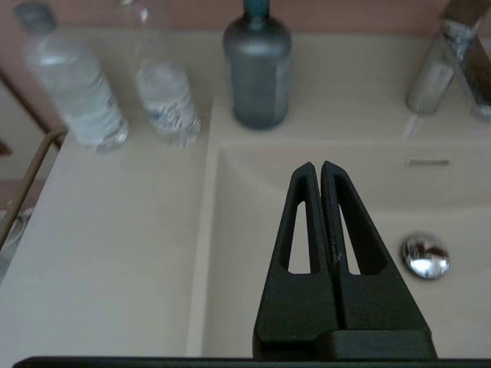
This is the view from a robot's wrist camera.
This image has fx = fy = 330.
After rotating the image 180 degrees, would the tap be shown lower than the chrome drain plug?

yes

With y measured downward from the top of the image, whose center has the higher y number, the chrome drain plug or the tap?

the chrome drain plug

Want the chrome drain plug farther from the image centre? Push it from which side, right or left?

left

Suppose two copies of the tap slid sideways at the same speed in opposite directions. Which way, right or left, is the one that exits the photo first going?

right

